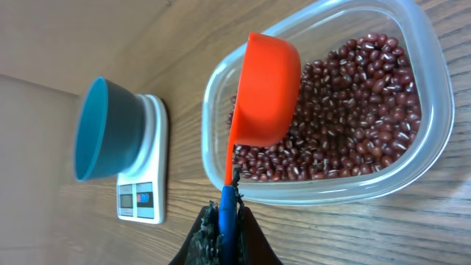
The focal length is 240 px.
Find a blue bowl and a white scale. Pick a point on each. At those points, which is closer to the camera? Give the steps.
Blue bowl: pixel (108, 140), depth ≈ 32.5 cm
White scale: pixel (141, 179), depth ≈ 39.0 cm
Depths: 32.5 < 39.0
Answer: blue bowl
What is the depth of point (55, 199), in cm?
97.4
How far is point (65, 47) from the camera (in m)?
0.677
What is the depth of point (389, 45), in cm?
14.4
